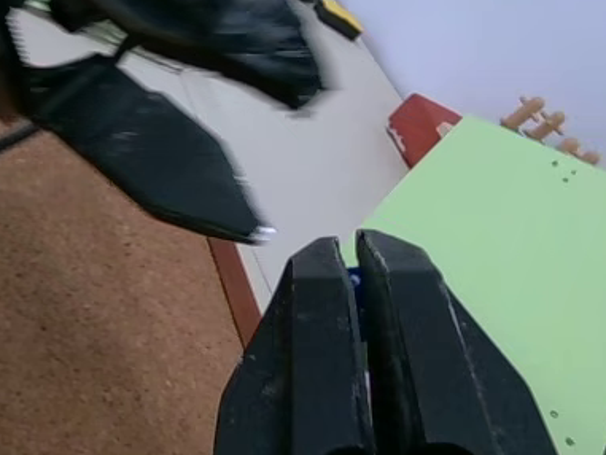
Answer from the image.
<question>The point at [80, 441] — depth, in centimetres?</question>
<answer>21.2 cm</answer>
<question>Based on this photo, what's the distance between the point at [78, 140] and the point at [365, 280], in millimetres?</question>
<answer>82 mm</answer>
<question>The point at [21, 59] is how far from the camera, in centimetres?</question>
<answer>13.2 cm</answer>
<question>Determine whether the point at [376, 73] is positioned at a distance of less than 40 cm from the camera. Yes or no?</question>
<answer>no</answer>
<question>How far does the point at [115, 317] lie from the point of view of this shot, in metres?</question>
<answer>0.256 m</answer>
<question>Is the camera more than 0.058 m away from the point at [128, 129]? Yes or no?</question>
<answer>yes</answer>
